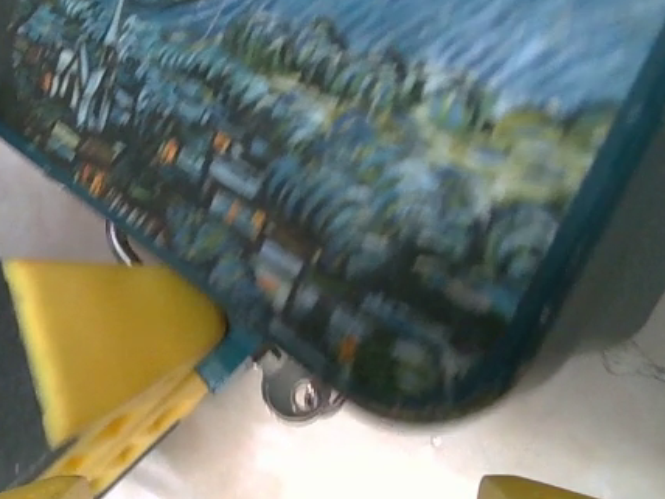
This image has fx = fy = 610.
> Measure how far point x=362, y=446 and point x=13, y=378 are from each other. Give it in mm. No need to be exact. Reply in plain English.
Measured point to point, point x=362, y=446 and point x=13, y=378 are 83 millimeters apart.
> Point x=69, y=401 to point x=421, y=33, how far? Give it in mm. No need to be exact. Reply in plain English.
The direct distance between point x=69, y=401 and point x=421, y=33 works out to 80 millimeters.
> In terms of distance to the camera, which is greater: point x=69, y=401 or point x=421, y=33? Reply in plain English.
Of point x=69, y=401 and point x=421, y=33, the one farther from the camera is point x=69, y=401.
> Distance from camera to point x=106, y=103 minus distance to point x=375, y=67: what is it? Give it in mm. No need to be exact. Reply in plain English.
Compared with point x=375, y=67, point x=106, y=103 is farther from the lens by 25 millimeters.
> Which one's further back, point x=19, y=240 or point x=362, y=446? Reply in plain English.
Of point x=19, y=240 and point x=362, y=446, the more distant from the viewpoint is point x=19, y=240.
> In this picture, how far from the camera is point x=13, y=378? Give it in mm. No need to be exact. Reply in plain English.
The camera sees point x=13, y=378 at a depth of 101 millimeters.
